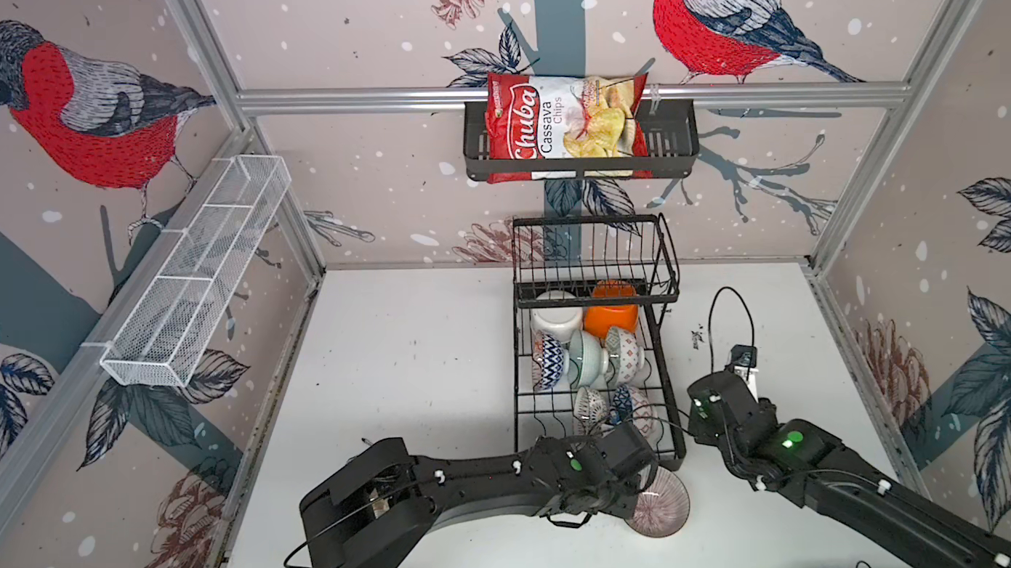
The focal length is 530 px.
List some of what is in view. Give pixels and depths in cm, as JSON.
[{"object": "orange plastic bowl", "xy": [597, 319], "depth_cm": 105.3}, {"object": "white ceramic bowl", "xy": [558, 314], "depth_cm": 104.2}, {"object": "white wire mesh basket", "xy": [166, 334], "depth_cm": 71.7}, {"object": "red cassava chips bag", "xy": [528, 118], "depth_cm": 89.4}]
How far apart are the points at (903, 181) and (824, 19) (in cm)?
34.1
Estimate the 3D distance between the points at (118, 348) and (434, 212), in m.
0.648
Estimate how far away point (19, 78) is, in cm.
58.6
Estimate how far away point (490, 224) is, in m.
1.201
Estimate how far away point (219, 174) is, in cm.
87.5
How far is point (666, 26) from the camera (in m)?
0.890
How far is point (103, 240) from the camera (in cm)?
69.5
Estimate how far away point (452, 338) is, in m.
1.110
